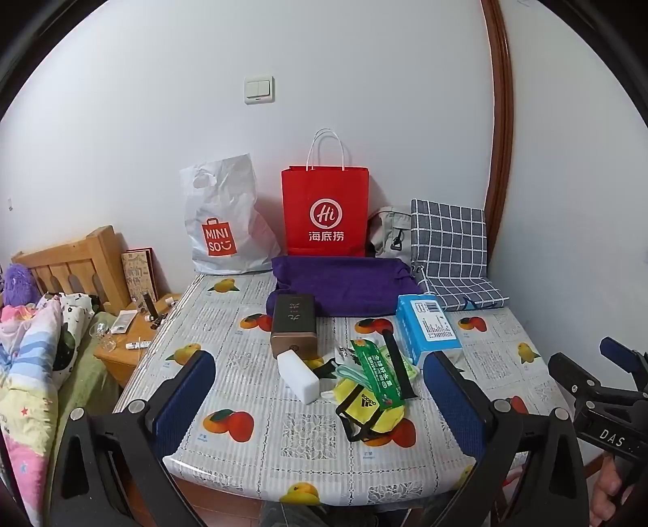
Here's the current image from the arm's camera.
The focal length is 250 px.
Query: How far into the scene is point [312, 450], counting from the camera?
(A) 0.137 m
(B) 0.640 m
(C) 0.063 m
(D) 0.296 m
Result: (D) 0.296 m
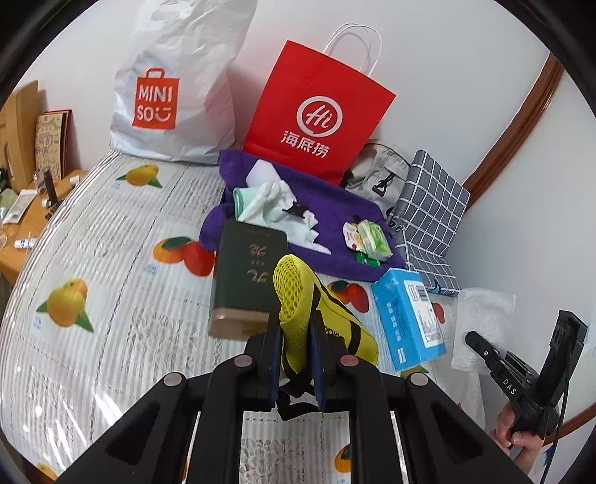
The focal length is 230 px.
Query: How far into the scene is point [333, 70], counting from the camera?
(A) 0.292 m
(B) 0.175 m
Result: (A) 0.292 m
